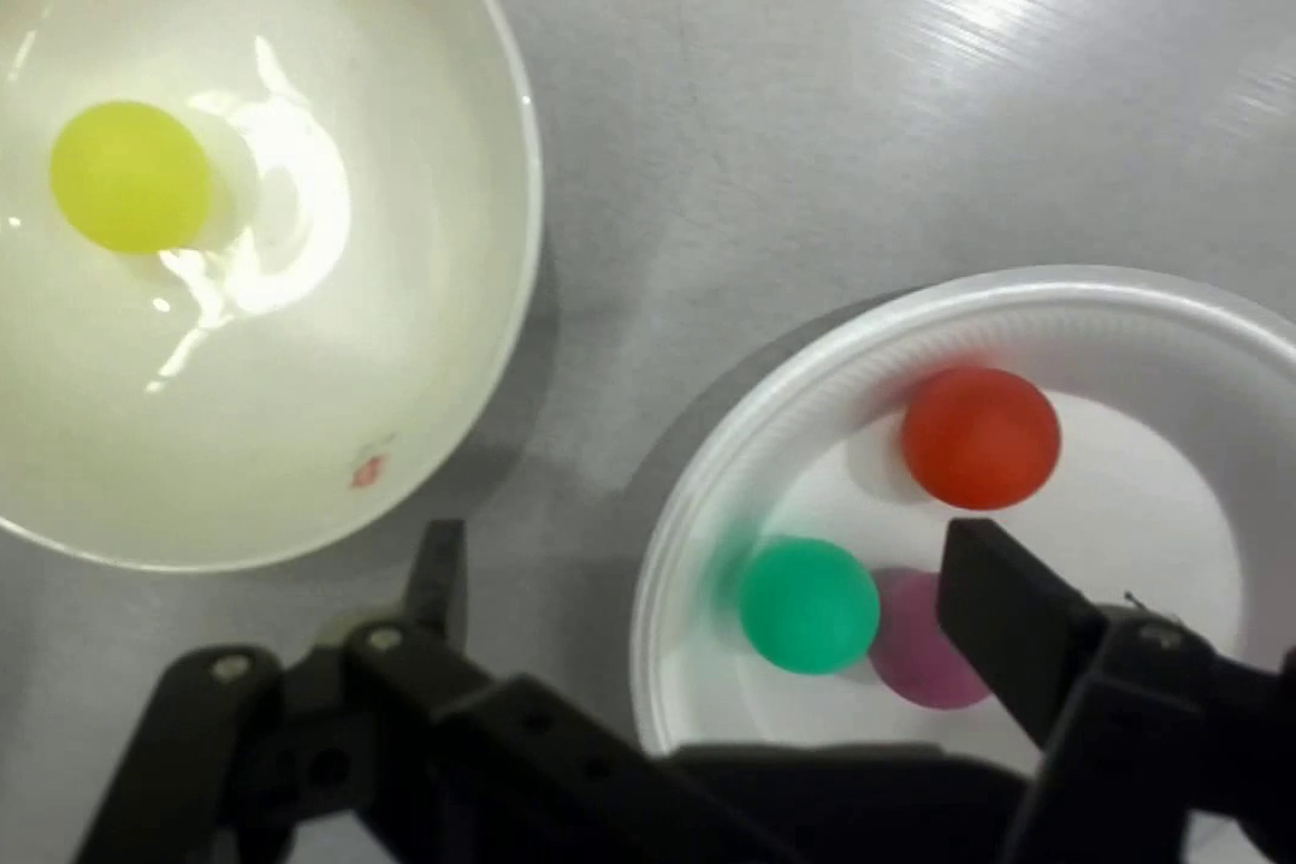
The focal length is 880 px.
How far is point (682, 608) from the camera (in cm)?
26.3
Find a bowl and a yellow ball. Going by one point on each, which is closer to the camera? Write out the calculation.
Bowl: pixel (185, 404), depth ≈ 25.7 cm
Yellow ball: pixel (126, 158), depth ≈ 22.7 cm
Depths: 22.7 < 25.7
Closer: yellow ball
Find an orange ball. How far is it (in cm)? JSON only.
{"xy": [983, 425], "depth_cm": 23.3}
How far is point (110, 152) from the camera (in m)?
0.23
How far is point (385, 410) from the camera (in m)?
0.25
